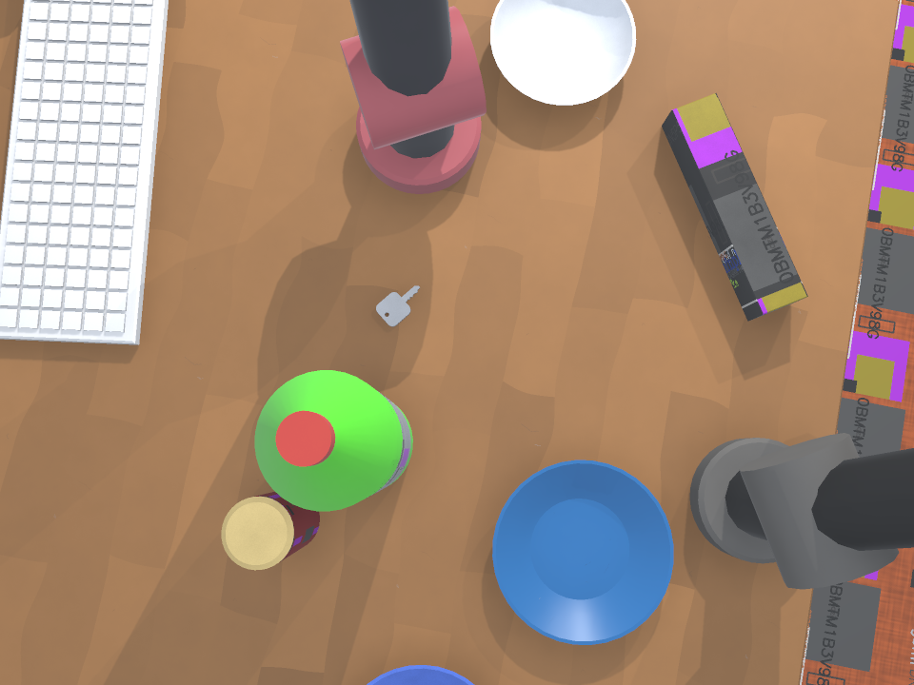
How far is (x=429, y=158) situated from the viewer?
2.566ft

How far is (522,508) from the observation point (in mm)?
766

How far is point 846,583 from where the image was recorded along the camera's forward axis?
1454 mm

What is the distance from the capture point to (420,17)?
0.575 metres

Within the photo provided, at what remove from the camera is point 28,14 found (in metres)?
0.820

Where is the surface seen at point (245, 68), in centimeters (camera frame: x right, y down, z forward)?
(-19.7, -25.6, 82.8)

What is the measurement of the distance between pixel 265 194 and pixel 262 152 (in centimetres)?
4.0

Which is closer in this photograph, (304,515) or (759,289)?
(304,515)

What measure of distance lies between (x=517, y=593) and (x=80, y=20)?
0.647m

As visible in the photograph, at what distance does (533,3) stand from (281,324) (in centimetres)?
37.7

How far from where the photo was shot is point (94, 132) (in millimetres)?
803

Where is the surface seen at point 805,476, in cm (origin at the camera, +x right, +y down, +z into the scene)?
(23.5, 9.0, 59.9)

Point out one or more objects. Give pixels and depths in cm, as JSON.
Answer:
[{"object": "key", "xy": [395, 306], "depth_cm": 79.8}, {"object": "plate", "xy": [583, 552], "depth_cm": 77.2}]

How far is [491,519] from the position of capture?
0.779 meters

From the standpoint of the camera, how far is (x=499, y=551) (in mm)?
755

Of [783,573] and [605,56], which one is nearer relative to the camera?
[783,573]

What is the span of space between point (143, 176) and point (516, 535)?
1.511ft
